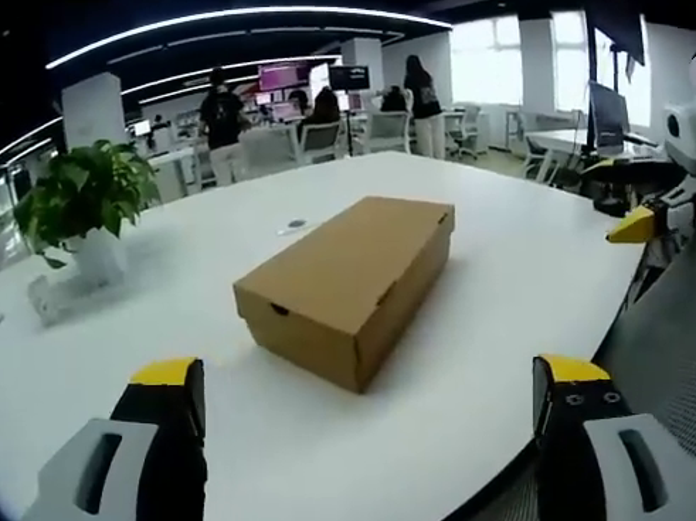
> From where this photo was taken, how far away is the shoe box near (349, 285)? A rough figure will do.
29 centimeters
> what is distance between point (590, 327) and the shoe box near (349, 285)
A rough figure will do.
31 centimeters
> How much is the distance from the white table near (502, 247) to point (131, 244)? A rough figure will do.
91 centimeters
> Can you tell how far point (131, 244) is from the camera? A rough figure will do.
68 centimeters
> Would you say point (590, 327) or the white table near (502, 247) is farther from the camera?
the white table near (502, 247)
